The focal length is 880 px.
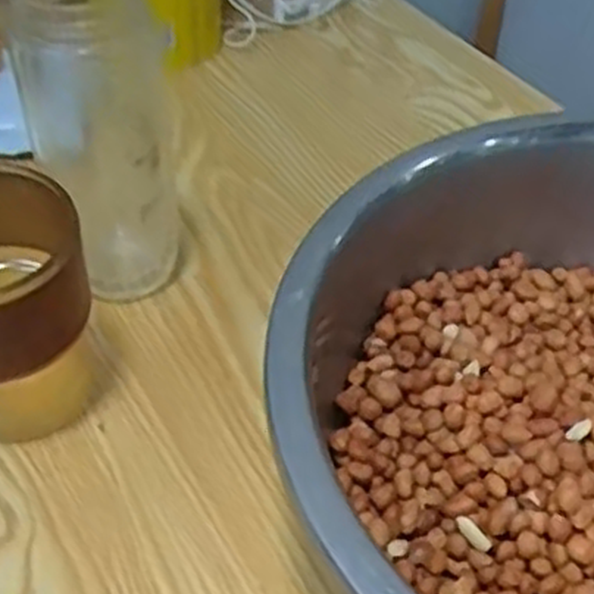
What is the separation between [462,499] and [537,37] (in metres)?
0.970

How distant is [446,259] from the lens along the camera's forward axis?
427mm

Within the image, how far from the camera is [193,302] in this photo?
0.485 meters

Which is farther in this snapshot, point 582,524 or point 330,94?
point 330,94

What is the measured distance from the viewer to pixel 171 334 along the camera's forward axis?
470 millimetres

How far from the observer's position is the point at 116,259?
0.492 m

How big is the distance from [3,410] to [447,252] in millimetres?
230

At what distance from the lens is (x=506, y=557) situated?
12.69 inches

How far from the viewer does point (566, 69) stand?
3.988 ft

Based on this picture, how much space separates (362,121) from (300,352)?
1.142 ft

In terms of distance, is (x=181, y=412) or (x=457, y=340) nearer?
(x=457, y=340)

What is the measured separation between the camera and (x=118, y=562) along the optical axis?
0.369m

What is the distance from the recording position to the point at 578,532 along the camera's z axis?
0.323m

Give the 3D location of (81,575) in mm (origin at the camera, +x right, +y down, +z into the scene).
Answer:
(-91, 117, 364)

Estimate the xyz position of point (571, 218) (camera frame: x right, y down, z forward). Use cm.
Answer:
(13.9, -4.0, 44.8)

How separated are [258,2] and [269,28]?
11.0cm

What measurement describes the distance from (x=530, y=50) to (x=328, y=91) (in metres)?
0.624

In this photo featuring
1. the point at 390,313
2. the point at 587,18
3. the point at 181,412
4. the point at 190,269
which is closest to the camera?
the point at 390,313

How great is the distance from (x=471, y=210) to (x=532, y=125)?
0.049 m

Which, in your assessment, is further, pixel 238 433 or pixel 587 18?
pixel 587 18

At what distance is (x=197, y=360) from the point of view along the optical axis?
0.453 metres

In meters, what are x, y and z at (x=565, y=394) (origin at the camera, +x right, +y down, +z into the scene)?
(0.111, 0.041, 0.361)

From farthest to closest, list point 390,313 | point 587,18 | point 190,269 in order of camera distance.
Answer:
1. point 587,18
2. point 190,269
3. point 390,313
